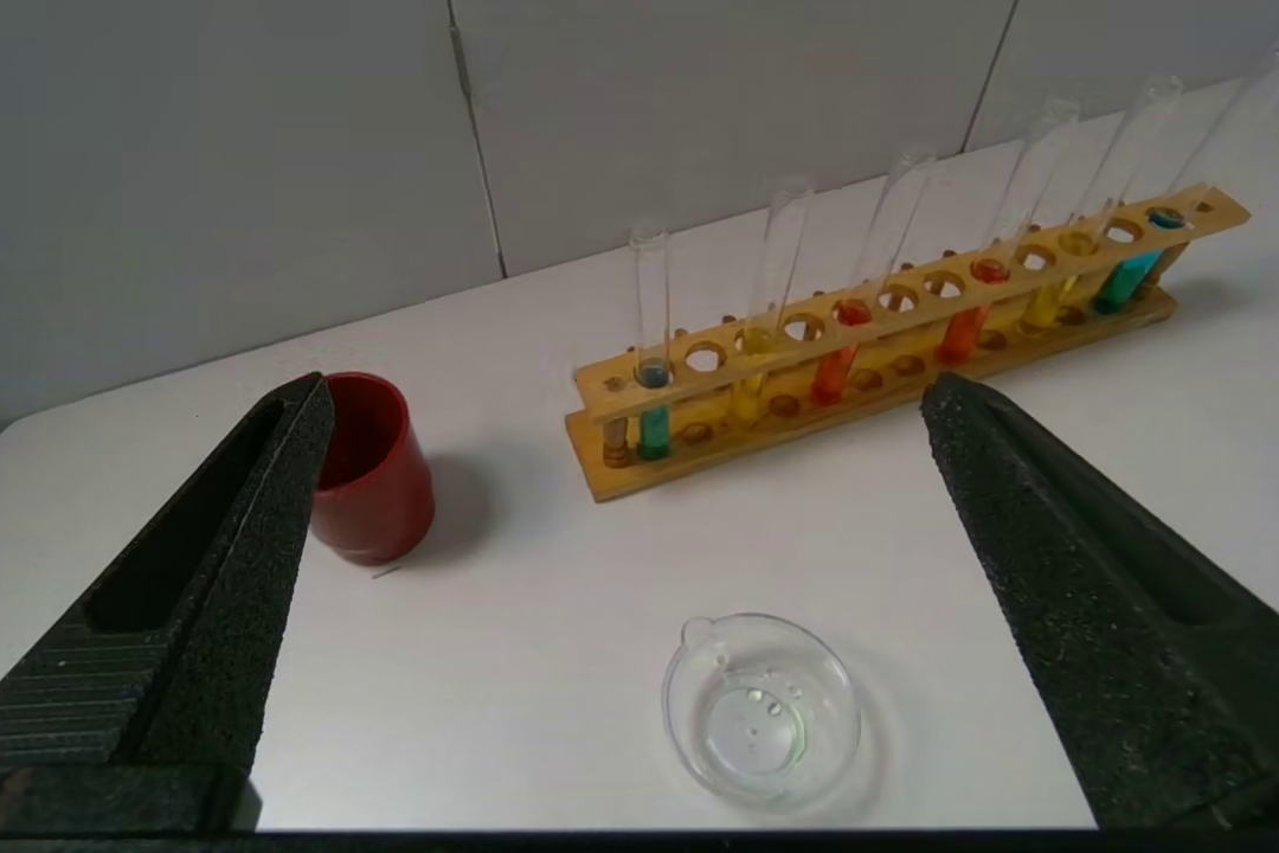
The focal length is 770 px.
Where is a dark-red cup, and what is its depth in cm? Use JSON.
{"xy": [373, 495], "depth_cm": 40.0}
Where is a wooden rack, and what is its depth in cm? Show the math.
Location: (894, 369)
Opposite edges: (572, 440), (1244, 222)
Size in pixels = √((1244 − 572)² + (440 − 222)²) = 706 px
Physical size ≈ 42.4 cm
Distance from the camera = focal length × physical size ÷ size in pixels = 770 × 42.4 ÷ 706 = 46.2 cm
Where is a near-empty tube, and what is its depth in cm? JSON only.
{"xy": [905, 181], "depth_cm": 35.0}
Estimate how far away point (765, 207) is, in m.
0.629
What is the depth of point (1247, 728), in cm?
6.4
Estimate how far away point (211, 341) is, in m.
0.570
